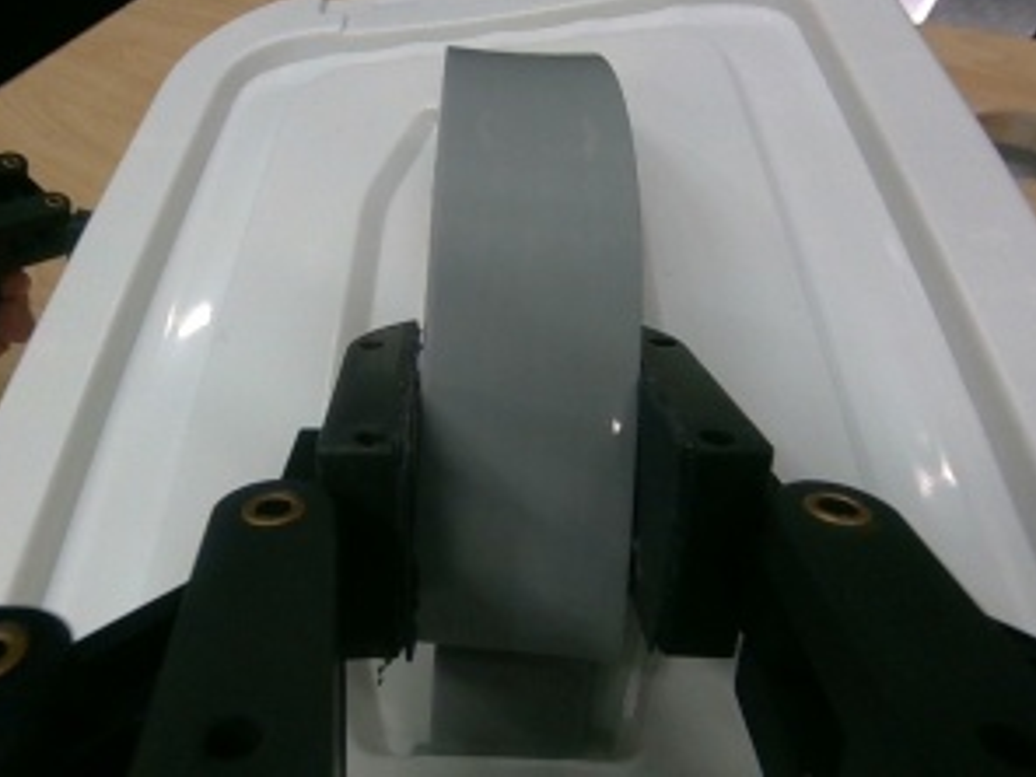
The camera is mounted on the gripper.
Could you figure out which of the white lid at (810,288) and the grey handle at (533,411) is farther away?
white lid
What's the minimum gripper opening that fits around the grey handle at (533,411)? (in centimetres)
2.5
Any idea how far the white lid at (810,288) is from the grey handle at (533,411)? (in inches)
3.0
